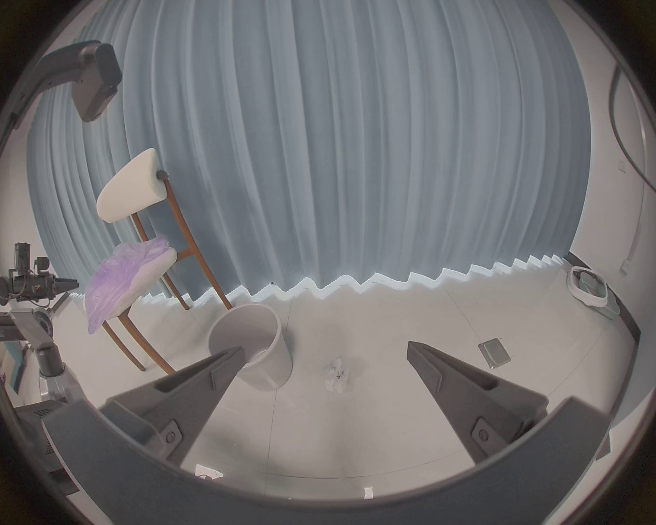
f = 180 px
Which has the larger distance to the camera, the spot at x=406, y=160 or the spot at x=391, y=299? spot at x=391, y=299
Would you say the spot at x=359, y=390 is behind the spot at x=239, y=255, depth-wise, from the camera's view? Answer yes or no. no
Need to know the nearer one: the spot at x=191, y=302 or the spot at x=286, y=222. spot at x=286, y=222
